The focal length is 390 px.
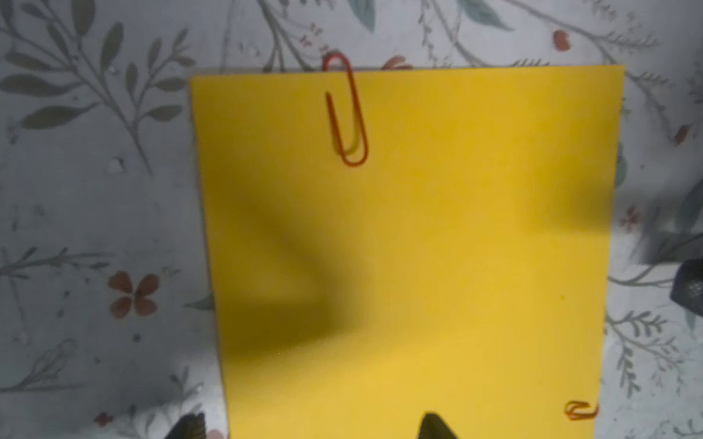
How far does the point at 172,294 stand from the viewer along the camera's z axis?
0.097 metres

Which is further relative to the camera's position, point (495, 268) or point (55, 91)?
point (495, 268)

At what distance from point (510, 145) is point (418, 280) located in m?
0.051

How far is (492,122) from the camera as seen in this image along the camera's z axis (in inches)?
5.14

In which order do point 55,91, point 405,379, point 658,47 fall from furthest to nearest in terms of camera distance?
point 658,47, point 405,379, point 55,91

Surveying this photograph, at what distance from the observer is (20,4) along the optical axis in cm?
7.4

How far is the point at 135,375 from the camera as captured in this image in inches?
3.82

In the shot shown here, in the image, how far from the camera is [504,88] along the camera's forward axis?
13.0 cm

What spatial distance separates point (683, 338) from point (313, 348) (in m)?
0.181

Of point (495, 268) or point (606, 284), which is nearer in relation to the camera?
point (495, 268)

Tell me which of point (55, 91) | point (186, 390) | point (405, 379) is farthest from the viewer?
point (405, 379)

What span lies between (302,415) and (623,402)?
0.493ft

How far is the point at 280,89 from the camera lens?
10.0 centimetres

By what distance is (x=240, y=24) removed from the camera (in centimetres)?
9.3

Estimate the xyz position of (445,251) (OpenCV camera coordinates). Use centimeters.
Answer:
(2.9, 0.9, 13.2)

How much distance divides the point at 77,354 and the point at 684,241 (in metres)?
0.229

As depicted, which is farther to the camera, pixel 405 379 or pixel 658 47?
pixel 658 47

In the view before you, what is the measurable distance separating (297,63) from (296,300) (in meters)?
0.061

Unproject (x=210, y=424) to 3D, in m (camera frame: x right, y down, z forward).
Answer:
(-0.040, 0.054, 0.108)

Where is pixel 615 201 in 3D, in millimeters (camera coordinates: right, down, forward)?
(99, -7, 162)

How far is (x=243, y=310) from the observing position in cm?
10.6

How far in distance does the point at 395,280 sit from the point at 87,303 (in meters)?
0.086

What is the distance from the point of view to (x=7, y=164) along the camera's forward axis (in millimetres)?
77
